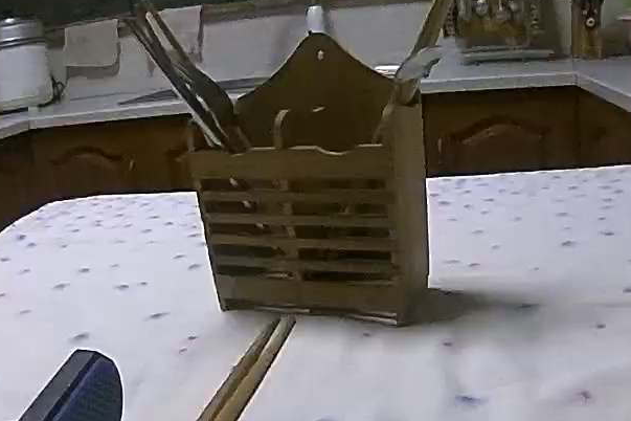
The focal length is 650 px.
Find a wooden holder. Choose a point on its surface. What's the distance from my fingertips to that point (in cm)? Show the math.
Where the fingertips would meet: pixel (390, 348), depth ≈ 12.9 cm
Wooden holder: pixel (316, 223), depth ≈ 40.0 cm
Forward = object depth − fingertip depth = 40.0 − 12.9 = 27.1 cm
Right of the fingertips ≈ -4.4 cm
Down from the fingertips ≈ -0.4 cm
Distance = √(forward² + right² + down²) = √(27.1² + (-4.4)² + (-0.4)²) = 27.5 cm
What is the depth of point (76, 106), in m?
1.734
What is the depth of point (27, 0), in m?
2.191
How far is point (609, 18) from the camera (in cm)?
173.8
